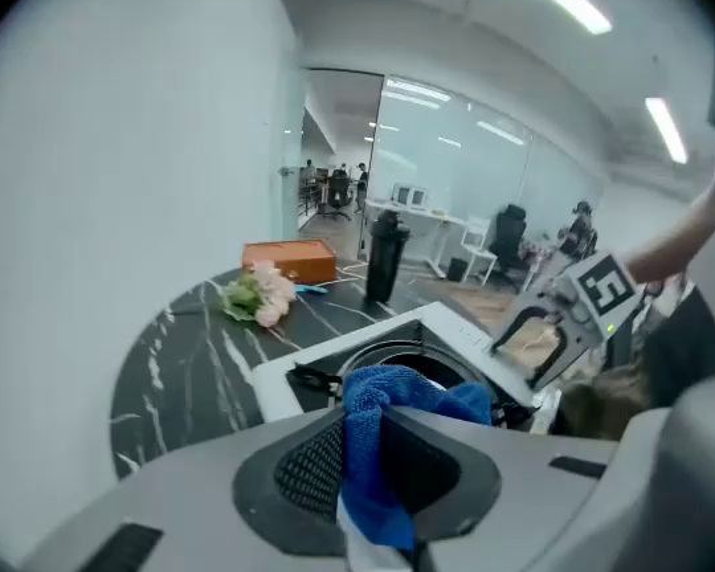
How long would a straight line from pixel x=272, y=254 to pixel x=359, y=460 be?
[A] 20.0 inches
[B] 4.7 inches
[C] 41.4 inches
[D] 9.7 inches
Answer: A
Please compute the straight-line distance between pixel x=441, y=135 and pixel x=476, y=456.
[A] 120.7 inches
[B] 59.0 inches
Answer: A
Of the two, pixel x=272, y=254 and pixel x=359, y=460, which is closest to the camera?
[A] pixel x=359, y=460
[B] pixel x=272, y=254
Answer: A
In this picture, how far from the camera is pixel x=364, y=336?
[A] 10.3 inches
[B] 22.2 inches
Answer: A
